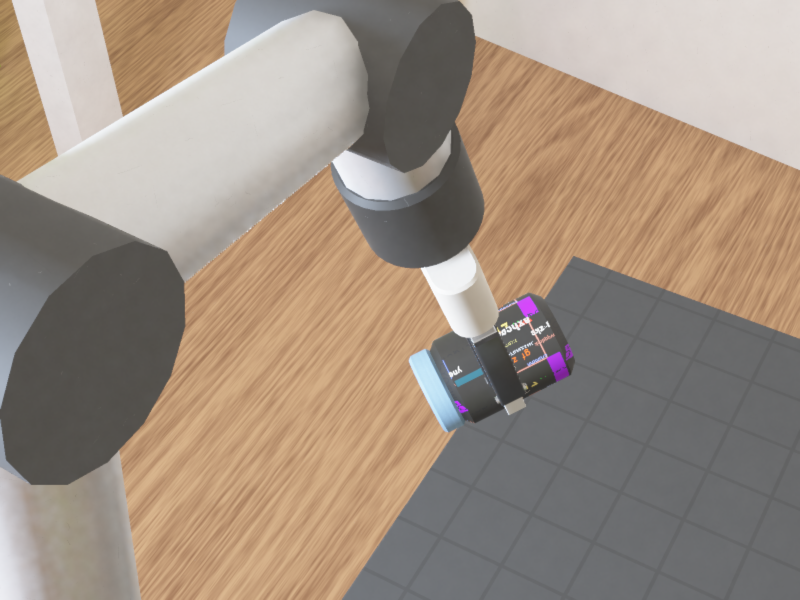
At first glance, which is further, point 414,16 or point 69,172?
point 414,16

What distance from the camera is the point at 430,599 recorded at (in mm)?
1036

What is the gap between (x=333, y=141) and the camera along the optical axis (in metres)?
0.491

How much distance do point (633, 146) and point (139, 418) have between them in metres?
2.554

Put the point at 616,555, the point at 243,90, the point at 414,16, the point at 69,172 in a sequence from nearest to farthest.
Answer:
the point at 69,172
the point at 243,90
the point at 414,16
the point at 616,555

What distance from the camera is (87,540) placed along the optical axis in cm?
41.4

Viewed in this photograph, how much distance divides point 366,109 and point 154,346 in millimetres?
170

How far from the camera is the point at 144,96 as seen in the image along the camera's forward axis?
3.016 m

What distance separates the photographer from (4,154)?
2.881 meters

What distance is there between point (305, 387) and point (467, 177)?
5.867 feet

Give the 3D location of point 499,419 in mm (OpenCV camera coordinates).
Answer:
(93, 112, 1163)

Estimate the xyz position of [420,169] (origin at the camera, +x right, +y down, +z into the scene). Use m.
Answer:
(0.010, -0.061, 0.586)

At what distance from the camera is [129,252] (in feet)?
1.152

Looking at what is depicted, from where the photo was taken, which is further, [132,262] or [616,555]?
[616,555]

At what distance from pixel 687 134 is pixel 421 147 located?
2421mm

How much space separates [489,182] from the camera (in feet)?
9.080

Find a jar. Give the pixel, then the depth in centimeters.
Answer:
[464, 378], 78.8 centimeters

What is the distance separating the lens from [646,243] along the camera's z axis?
2622 mm
